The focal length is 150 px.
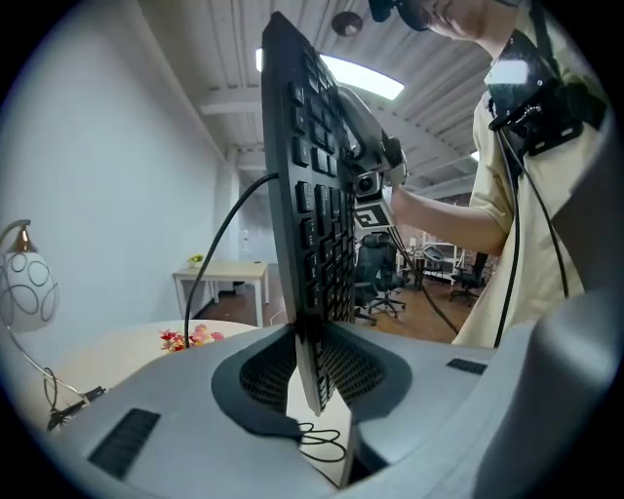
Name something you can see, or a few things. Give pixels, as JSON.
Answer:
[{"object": "keyboard", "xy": [312, 213]}]

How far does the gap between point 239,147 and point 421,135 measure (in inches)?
133.28

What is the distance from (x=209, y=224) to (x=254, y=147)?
1809mm

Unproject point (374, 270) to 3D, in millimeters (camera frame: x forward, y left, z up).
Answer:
(1690, -784, -268)

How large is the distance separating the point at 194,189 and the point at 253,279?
1418 millimetres

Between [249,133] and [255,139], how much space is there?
23.6 cm

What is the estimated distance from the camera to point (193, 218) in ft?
5.148

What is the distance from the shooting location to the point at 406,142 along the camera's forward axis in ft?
6.773

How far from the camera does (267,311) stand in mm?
1986

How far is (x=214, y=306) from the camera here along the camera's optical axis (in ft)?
6.348

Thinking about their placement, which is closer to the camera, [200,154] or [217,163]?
[200,154]

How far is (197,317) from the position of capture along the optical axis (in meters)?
1.562

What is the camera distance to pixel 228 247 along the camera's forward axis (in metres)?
2.373

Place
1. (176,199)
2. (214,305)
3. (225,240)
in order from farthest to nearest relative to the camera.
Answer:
(225,240) → (214,305) → (176,199)

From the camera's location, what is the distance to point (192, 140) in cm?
124.9

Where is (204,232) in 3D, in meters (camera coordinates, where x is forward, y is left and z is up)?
(1.870, 1.541, 0.234)

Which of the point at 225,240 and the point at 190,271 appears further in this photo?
the point at 225,240

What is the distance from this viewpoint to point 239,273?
1403mm
